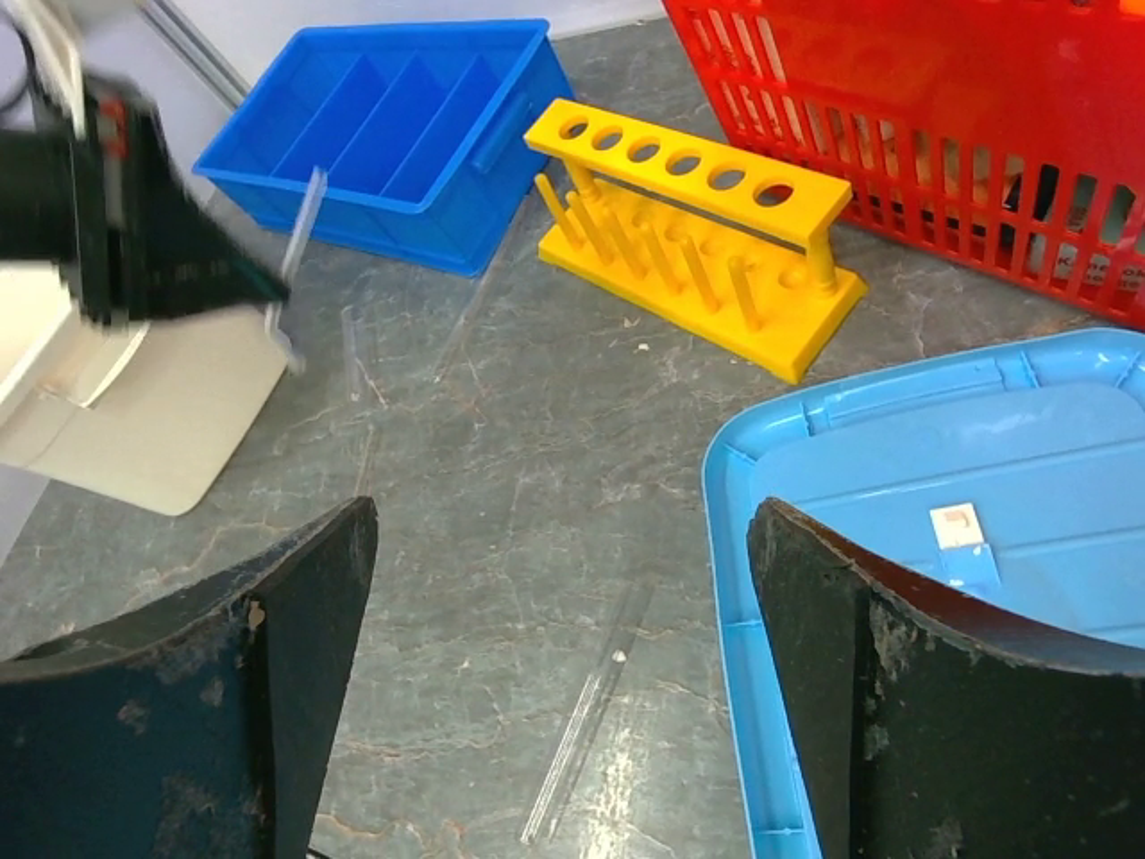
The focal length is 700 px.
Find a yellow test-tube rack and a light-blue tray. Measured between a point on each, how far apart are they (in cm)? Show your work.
Yellow test-tube rack: pixel (693, 260), depth ≈ 40.6 cm
Light-blue tray: pixel (1020, 430), depth ≈ 34.9 cm
Difference across the image ≈ 18.4 cm
Depth difference = 40.6 − 34.9 = 5.7 cm
Straight-line distance = √(difference across the image² + depth difference²) = √(18.4² + 5.7²) = 19.3 cm
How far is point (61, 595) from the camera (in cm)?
60.9
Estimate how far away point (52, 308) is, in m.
0.698
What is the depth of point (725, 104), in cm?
42.1
